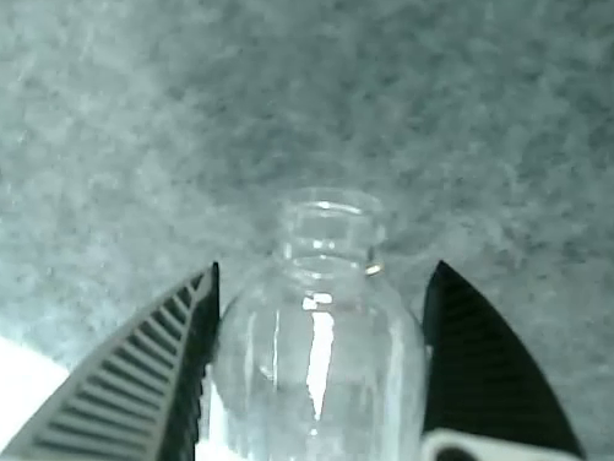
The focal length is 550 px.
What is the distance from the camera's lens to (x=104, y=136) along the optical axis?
158 millimetres

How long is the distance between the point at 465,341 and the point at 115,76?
0.115 metres

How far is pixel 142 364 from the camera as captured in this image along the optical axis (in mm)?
97

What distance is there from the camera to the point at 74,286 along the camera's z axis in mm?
173

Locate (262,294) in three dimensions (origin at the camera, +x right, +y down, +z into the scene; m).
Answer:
(-0.012, 0.018, 0.155)

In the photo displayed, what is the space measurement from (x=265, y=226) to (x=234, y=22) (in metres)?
0.056

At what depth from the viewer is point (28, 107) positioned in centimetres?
15.9

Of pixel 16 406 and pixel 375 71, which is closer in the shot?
pixel 375 71

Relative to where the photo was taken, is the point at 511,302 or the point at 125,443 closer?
the point at 125,443

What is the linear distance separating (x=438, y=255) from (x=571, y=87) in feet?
0.175

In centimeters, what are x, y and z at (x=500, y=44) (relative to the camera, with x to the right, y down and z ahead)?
(4.8, -4.6, 13.8)

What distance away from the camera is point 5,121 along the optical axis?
161 mm

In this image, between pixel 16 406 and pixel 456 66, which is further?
pixel 16 406

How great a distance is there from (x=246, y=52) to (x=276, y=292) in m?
0.066

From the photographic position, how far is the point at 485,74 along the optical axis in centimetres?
14.0

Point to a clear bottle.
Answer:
[318,367]

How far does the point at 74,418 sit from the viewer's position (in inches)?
3.32

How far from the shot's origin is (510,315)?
15.6 centimetres
